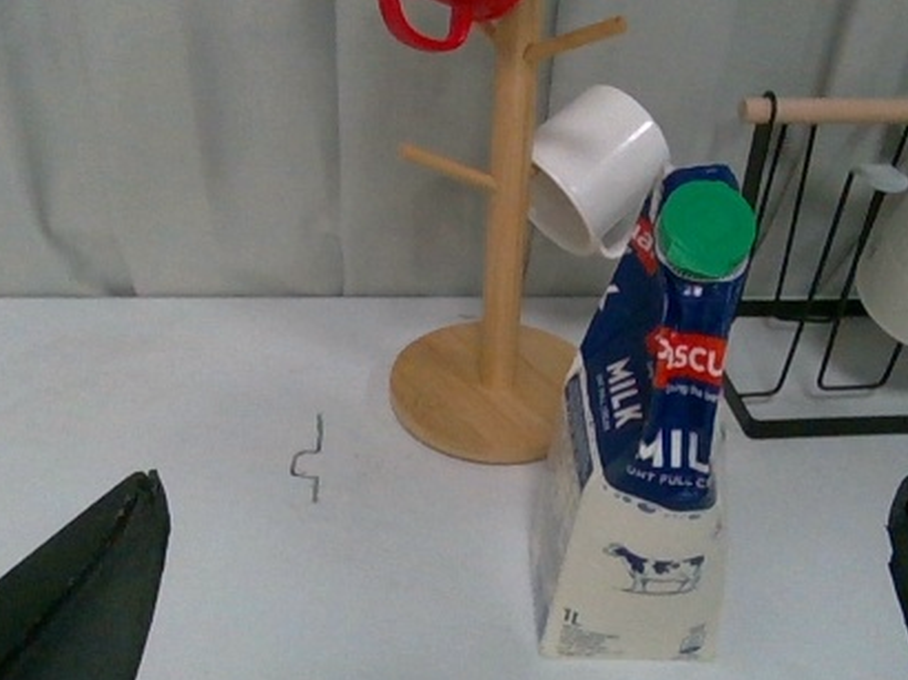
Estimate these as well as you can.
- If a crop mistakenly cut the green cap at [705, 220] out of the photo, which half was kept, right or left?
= left
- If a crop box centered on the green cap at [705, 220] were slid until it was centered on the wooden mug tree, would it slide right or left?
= left
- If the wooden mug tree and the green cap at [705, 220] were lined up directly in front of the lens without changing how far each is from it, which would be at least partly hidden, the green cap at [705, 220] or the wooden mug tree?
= the wooden mug tree
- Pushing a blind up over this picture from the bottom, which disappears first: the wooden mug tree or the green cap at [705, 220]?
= the wooden mug tree
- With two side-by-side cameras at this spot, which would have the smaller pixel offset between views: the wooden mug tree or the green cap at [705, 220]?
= the wooden mug tree
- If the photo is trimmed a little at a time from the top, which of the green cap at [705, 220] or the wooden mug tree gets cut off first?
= the green cap
